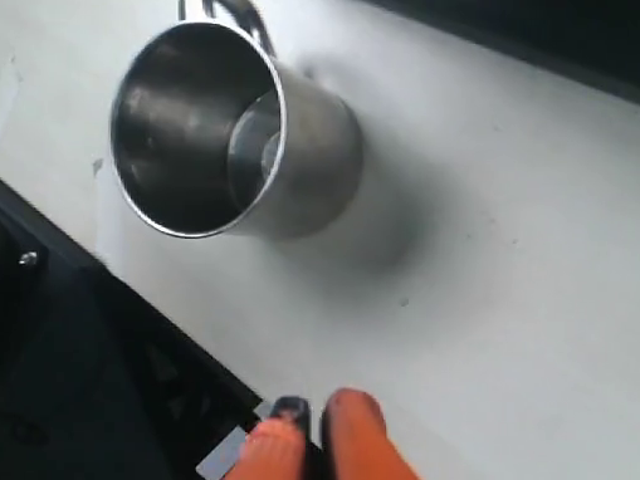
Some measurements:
(1) my fingertips and the mug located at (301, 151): how far apart? Answer in a sentence.
Solution: Measured from the fingertips, the mug is 14.1 cm away.
